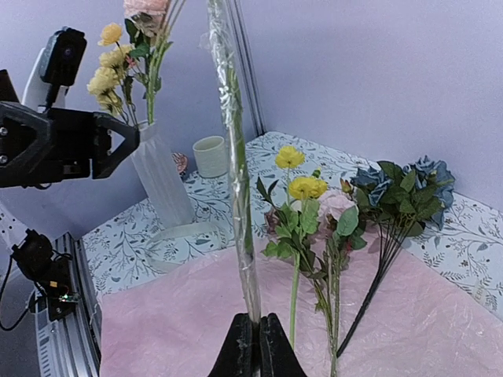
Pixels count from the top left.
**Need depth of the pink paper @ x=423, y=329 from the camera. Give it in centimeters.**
~27.8 centimeters.

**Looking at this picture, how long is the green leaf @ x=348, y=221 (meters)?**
~0.054 meters.

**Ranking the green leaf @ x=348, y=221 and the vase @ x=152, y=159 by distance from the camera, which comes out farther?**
The vase.

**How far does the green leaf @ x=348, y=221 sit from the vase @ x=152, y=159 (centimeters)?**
~36.9 centimeters.

